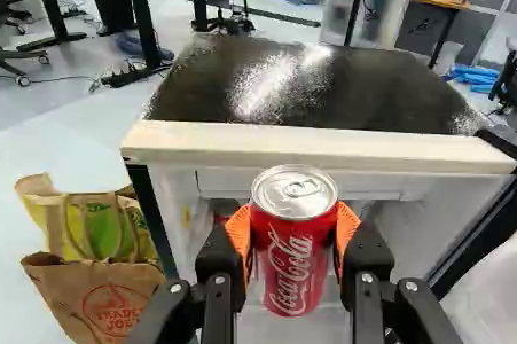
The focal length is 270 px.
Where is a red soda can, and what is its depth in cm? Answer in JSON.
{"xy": [294, 196], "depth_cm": 17.0}
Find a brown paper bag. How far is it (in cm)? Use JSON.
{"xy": [98, 299], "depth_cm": 69.5}
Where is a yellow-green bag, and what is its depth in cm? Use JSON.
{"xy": [92, 225], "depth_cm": 91.0}
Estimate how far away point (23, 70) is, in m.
1.99
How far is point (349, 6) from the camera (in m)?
3.03
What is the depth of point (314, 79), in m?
0.43
